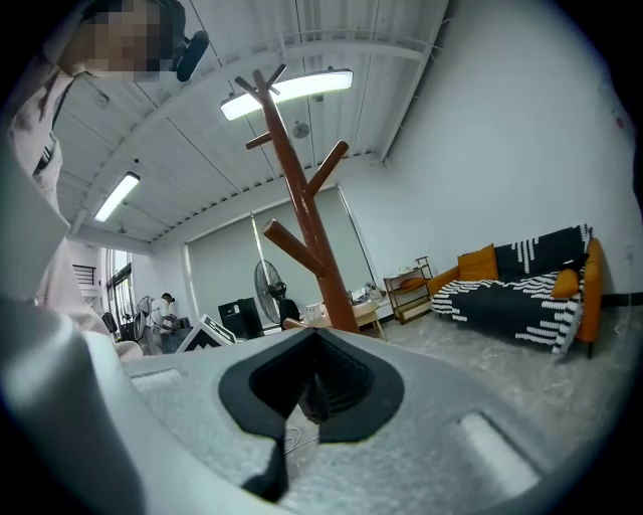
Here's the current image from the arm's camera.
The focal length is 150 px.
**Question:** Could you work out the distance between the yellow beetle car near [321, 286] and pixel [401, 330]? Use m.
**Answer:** No yellow beetle car in view, so I can't say.

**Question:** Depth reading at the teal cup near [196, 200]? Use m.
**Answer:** No teal cup in view, so I can't say.

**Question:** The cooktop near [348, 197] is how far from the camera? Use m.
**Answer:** I'd need a view that shows the cooktop, and this one doesn't.

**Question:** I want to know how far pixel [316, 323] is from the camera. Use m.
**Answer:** Its depth is about 1.98 m.

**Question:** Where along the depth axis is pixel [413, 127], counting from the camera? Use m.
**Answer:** That's 1.55 m.

